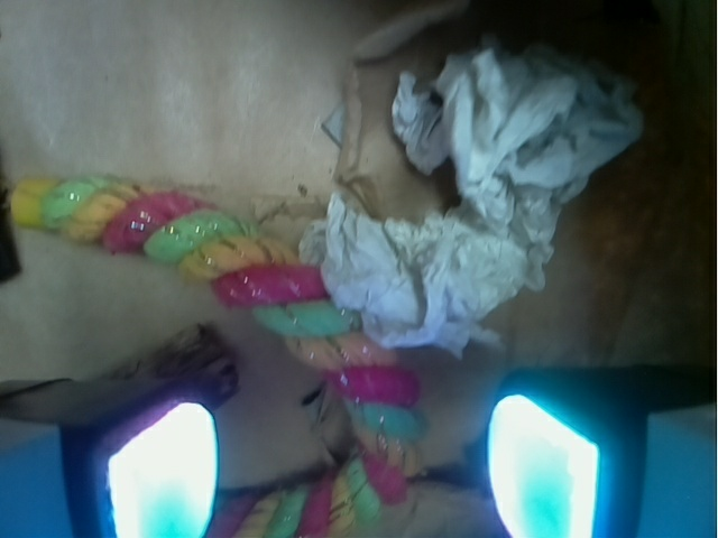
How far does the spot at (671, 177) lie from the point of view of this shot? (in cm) 8.7cm
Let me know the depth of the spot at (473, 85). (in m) 0.068m
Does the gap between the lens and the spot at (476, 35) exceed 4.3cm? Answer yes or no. yes
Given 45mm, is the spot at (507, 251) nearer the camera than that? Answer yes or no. no
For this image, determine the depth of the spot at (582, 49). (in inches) 3.3in
